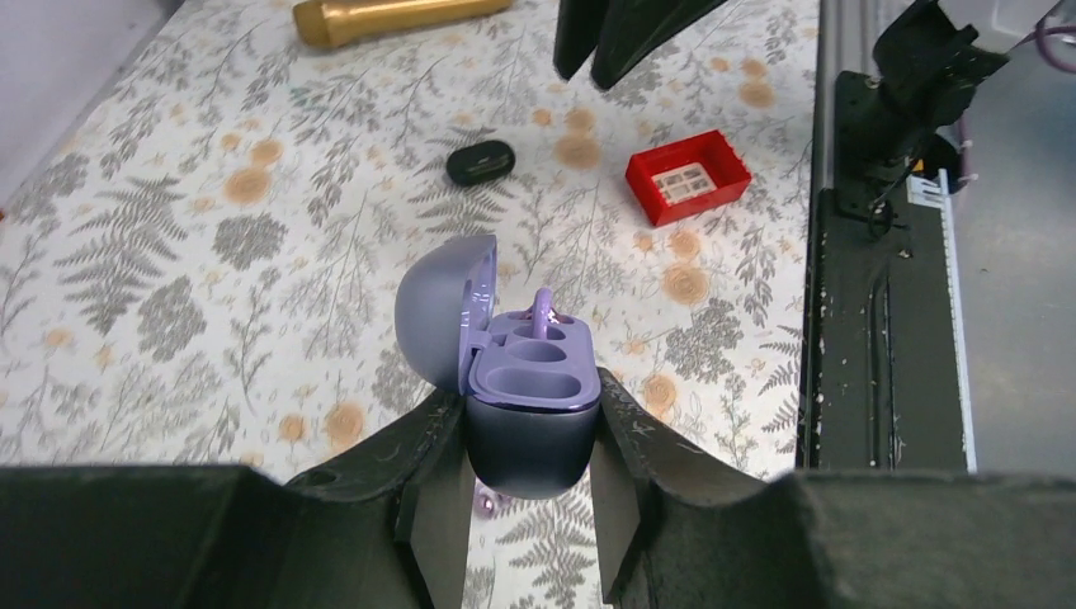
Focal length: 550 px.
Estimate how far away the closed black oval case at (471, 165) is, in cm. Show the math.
Physical size ≈ 6.6 cm
Edge pixels: (447, 174), (513, 152)
Apparent size = √((513 - 447)² + (174 - 152)²) = 70 px
Distance = focal length × physical size / apparent size = 550 × 6.6 / 70 = 51.9 cm
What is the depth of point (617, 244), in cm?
50.2
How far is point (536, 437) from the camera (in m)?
0.10
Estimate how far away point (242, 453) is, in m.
0.40
